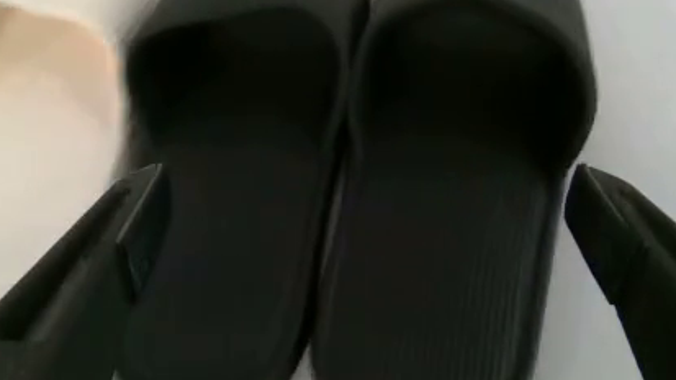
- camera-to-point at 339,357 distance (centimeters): 21.2
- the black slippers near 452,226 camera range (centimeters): 22.8
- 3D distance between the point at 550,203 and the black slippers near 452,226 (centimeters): 4.3
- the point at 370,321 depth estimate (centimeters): 21.7
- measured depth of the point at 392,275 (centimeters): 22.3
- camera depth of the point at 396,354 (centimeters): 20.9
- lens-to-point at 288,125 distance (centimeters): 25.4
